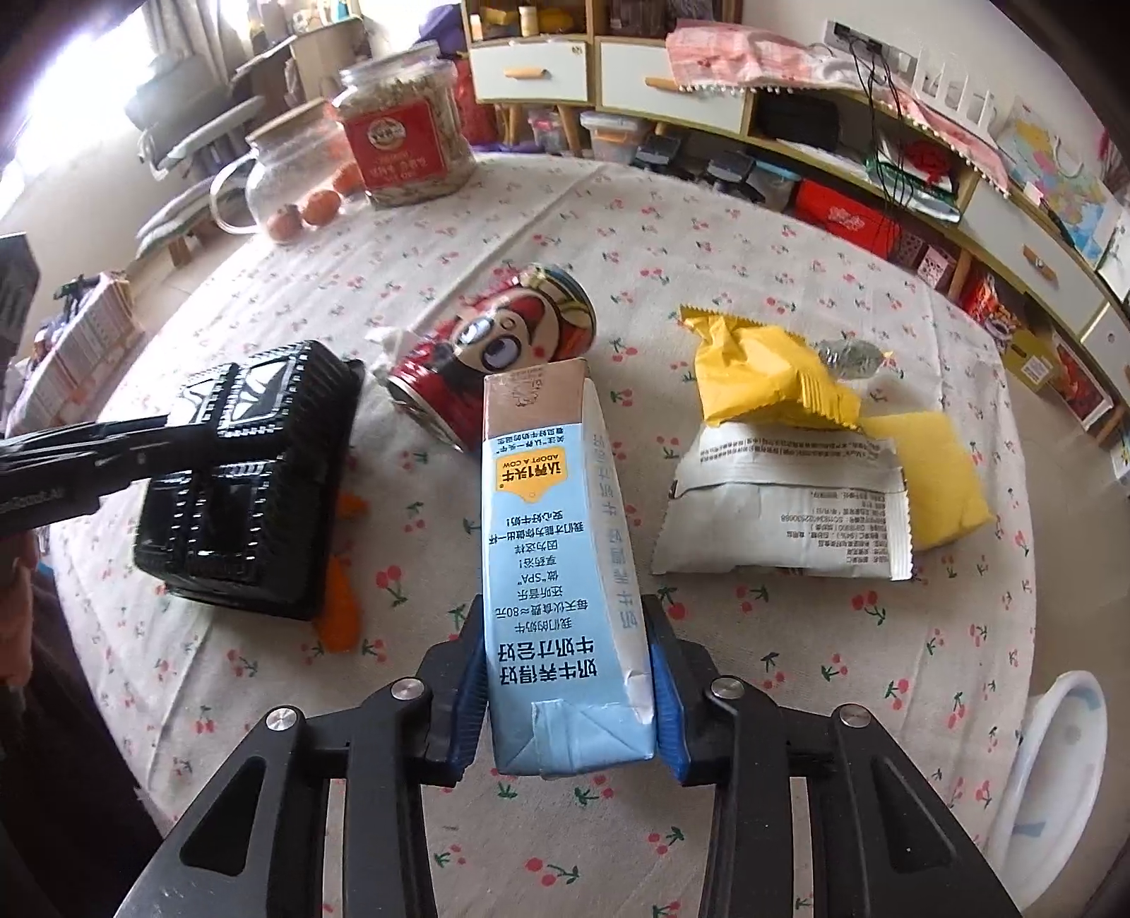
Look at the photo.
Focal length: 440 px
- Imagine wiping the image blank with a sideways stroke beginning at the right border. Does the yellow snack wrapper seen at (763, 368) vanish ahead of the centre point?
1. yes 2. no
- 1.
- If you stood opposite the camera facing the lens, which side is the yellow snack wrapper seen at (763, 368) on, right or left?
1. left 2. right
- 1.
